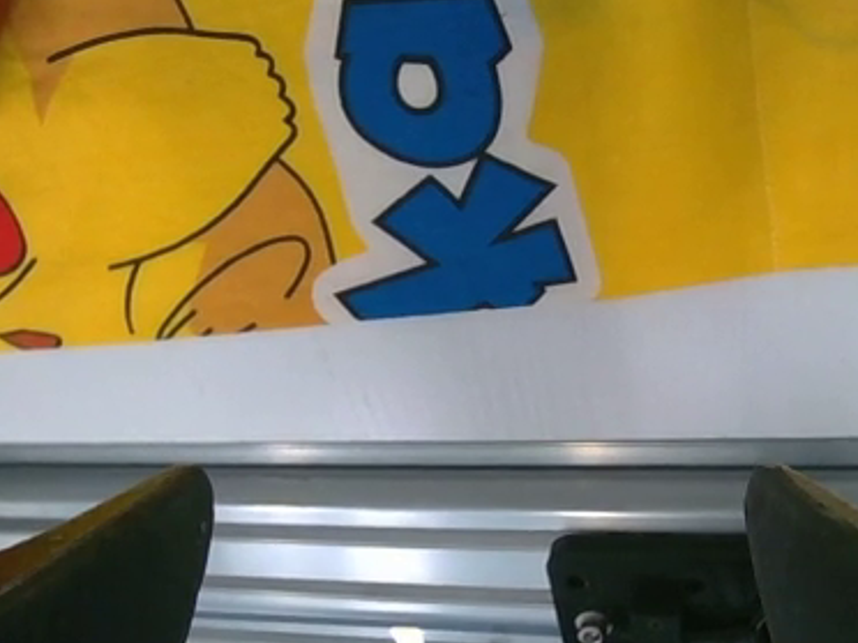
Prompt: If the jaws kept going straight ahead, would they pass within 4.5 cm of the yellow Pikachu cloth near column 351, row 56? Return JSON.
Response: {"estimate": true}

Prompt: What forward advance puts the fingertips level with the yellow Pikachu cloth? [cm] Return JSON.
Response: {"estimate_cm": 12.4}

